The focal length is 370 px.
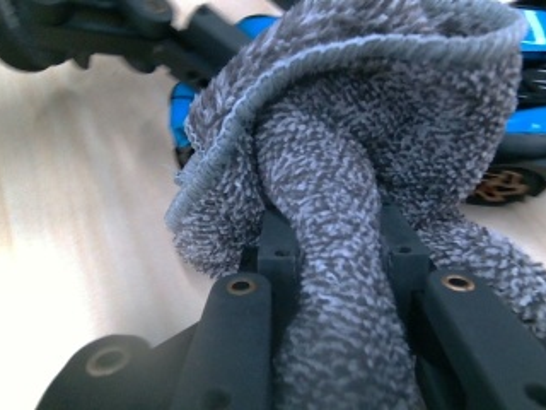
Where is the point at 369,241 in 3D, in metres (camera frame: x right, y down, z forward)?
(0.019, 0.007, 0.072)

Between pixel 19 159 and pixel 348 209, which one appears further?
pixel 19 159

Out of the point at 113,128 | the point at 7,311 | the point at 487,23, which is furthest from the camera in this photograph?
the point at 113,128

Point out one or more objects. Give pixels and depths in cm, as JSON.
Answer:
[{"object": "bunched cloth", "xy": [345, 169], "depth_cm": 7.9}, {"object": "car", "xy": [545, 81], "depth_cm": 10.4}]

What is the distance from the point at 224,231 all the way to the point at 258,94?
0.034 meters

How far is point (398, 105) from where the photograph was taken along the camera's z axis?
8.0 centimetres

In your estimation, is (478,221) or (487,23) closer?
(487,23)

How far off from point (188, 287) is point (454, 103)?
0.097m

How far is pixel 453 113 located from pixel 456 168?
0.044 feet

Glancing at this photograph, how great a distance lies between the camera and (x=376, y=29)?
0.237ft

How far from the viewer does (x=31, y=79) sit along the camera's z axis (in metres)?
0.212

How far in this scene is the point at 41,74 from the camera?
0.212 metres

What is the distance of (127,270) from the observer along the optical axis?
0.444ft

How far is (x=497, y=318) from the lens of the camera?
5.6cm

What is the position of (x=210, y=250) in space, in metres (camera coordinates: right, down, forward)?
(-0.016, 0.012, 0.098)

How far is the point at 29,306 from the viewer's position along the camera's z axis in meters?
0.137

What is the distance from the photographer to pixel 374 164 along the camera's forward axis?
0.291 feet

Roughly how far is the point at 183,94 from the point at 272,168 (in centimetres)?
7.6
